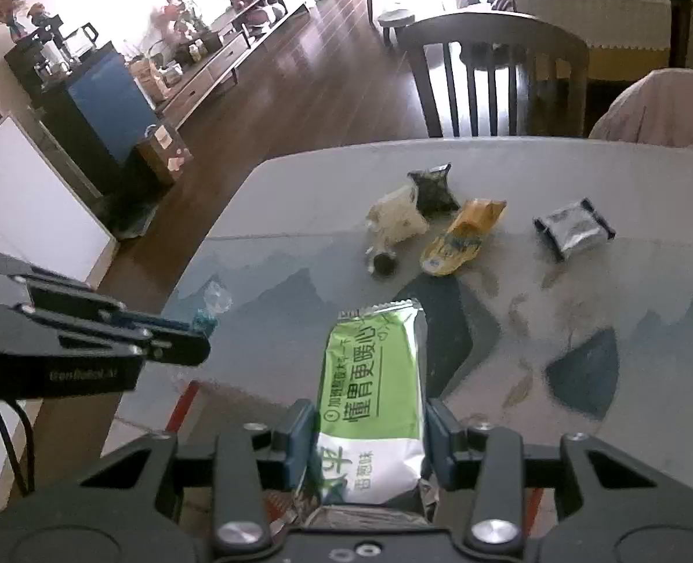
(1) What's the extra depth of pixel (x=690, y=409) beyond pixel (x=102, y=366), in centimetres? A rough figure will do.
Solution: Roughly 14 cm.
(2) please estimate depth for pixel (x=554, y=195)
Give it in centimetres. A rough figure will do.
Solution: Roughly 48 cm.
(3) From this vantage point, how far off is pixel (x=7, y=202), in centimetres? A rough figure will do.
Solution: Roughly 146 cm.
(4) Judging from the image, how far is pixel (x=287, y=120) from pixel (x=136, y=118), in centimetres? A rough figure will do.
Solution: Roughly 88 cm.
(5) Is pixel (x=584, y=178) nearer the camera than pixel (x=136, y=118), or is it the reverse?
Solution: Pixel (x=584, y=178).
